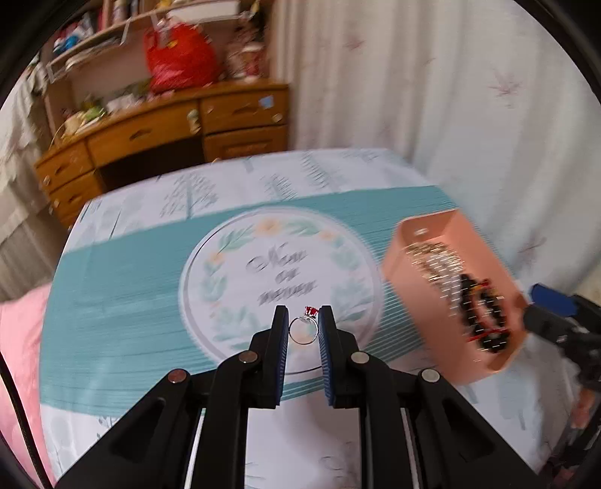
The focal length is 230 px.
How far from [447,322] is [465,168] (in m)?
0.294

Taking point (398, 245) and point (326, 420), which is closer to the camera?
point (326, 420)

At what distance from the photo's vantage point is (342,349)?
3.34 inches

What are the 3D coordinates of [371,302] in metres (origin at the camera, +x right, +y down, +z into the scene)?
(0.068, 0.045, 0.207)

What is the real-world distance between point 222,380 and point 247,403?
0.040 feet

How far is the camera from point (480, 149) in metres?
0.252

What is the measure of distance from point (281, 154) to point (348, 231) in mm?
219

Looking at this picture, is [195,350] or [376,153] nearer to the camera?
[195,350]

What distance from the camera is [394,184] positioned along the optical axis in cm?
35.3

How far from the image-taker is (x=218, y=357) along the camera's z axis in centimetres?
16.6

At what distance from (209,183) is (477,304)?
39.7 cm

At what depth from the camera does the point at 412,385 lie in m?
0.064

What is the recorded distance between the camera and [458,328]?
140mm

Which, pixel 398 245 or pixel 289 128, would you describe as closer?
pixel 398 245

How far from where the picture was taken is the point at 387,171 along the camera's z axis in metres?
0.382

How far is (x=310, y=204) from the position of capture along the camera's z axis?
0.297 metres

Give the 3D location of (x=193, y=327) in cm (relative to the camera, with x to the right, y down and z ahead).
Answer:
(-9.2, 6.4, 18.0)
